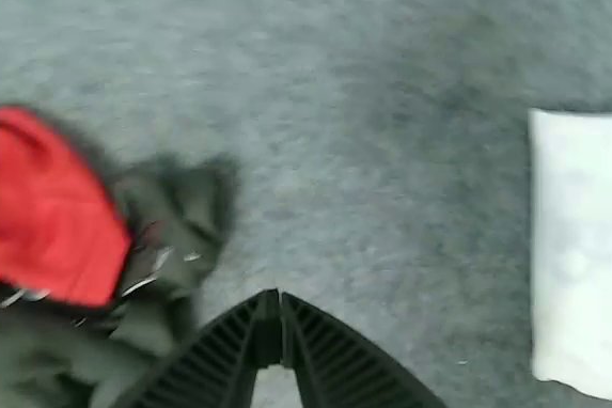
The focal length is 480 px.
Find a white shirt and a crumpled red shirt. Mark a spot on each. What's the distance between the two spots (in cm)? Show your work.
White shirt: at (593, 251), depth: about 26.1 cm
Crumpled red shirt: at (37, 204), depth: about 24.7 cm
Difference in the image plane: about 29.3 cm
Depth difference = 26.1 - 24.7 = 1.4 cm
Straight-line distance = sqrt(difference in the image plane^2 + depth difference^2) = sqrt(29.3^2 + 1.4^2) = 29.3 cm
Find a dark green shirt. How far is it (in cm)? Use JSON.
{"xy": [171, 220], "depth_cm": 24.3}
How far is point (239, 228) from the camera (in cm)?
27.2
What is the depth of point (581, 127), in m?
0.26
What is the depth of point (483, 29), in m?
0.26
